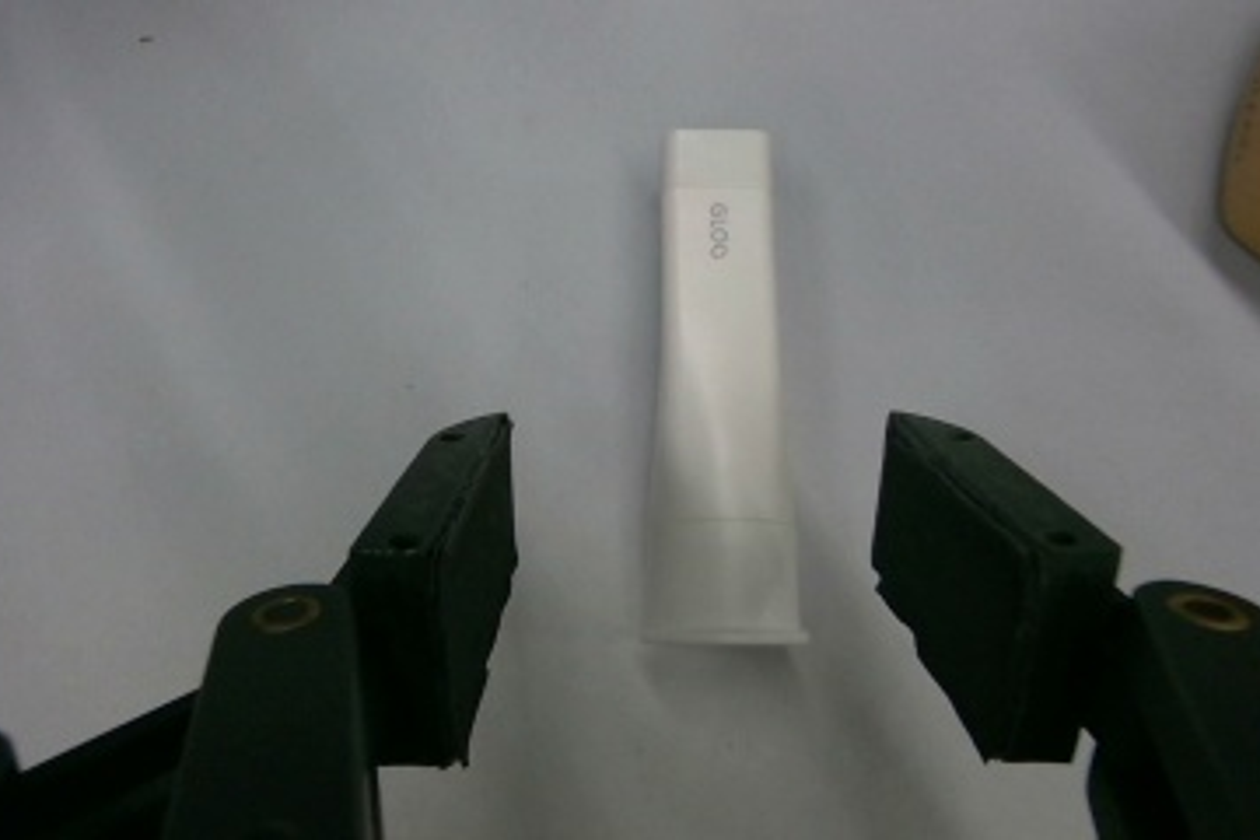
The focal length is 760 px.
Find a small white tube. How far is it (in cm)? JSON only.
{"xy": [722, 390], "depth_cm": 12.2}
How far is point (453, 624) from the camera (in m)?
0.072
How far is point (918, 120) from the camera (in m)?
0.157
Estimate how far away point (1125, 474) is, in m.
0.140
